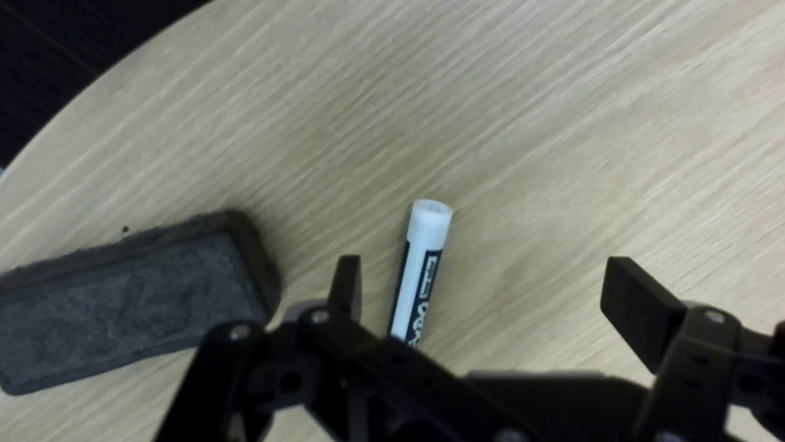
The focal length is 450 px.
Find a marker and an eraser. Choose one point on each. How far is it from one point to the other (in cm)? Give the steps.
Marker: at (423, 264), depth ≈ 20.1 cm
Eraser: at (129, 307), depth ≈ 18.6 cm
Gap across the image ≈ 12.3 cm
Depth gap = 20.1 - 18.6 = 1.5 cm
Straight-line distance = √(gap across the image² + depth gap²) = √(12.3² + 1.5²) = 12.4 cm
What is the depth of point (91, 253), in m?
0.20
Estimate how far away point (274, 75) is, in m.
0.18
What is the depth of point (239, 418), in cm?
8.6
